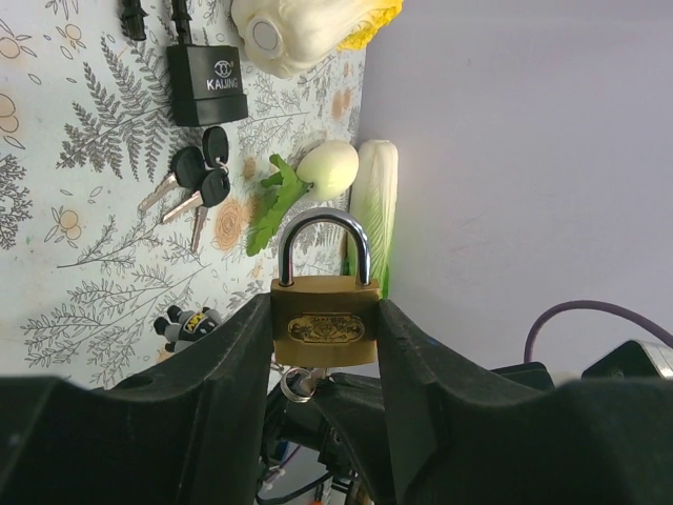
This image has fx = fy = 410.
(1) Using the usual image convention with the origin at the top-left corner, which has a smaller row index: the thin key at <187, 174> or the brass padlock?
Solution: The thin key
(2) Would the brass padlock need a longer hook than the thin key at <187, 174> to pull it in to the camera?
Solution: No
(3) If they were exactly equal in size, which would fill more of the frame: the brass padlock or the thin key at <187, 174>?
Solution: The brass padlock
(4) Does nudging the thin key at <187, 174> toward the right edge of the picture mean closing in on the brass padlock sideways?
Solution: Yes
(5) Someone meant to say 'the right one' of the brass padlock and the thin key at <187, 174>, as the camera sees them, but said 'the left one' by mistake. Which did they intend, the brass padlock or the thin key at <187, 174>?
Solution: The brass padlock
